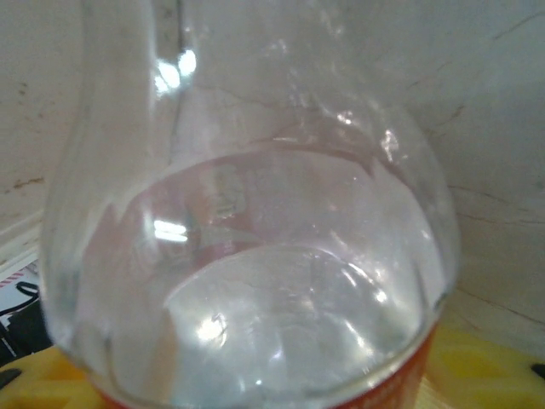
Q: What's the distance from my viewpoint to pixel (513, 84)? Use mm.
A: 55 millimeters.
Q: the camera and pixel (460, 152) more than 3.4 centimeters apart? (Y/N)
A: Y
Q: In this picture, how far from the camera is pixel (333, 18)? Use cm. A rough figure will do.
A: Roughly 7 centimeters.
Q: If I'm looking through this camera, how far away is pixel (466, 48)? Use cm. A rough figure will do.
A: Roughly 6 centimeters from the viewpoint.
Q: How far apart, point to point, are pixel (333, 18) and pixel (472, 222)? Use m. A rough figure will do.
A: Around 0.05 meters.
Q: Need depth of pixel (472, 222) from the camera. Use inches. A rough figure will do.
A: I'd say 3 inches.
